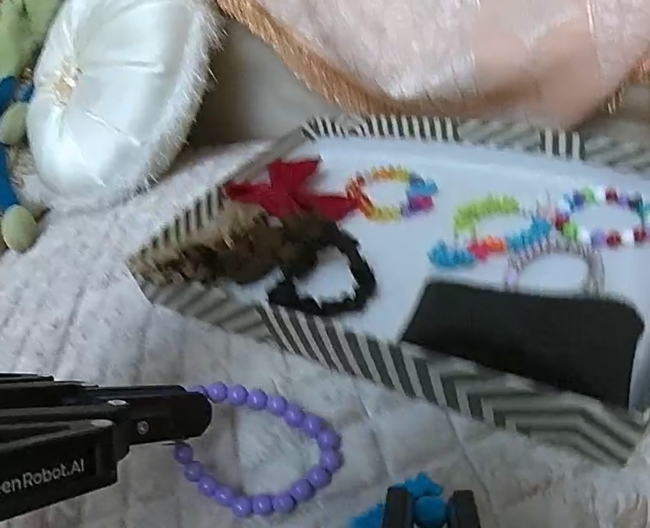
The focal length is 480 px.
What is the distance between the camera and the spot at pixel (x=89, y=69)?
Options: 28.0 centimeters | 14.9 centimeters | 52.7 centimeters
52.7 centimeters
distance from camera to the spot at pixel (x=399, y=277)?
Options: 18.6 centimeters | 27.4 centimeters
27.4 centimeters
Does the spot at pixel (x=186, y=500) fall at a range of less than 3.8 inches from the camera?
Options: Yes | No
No
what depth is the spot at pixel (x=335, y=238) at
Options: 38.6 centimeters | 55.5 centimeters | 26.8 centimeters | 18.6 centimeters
26.8 centimeters
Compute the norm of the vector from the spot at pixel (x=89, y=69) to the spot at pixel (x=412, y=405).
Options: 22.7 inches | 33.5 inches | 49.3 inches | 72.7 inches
22.7 inches
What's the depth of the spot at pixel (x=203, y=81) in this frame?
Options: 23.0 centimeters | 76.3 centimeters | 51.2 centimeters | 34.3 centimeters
51.2 centimeters
